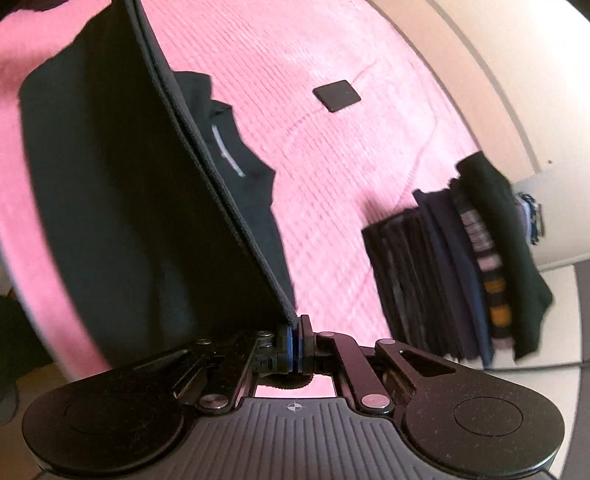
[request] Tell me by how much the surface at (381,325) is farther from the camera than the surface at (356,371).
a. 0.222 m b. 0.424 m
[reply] b
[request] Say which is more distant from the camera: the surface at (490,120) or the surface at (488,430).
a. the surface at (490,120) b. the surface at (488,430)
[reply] a
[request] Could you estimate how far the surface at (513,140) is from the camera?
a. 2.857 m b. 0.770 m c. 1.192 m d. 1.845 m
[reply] c
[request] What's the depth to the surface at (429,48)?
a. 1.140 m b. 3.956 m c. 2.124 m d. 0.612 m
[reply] a
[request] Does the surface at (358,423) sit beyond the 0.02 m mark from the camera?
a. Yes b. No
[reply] a
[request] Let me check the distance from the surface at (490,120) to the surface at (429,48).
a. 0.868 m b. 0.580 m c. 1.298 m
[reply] b
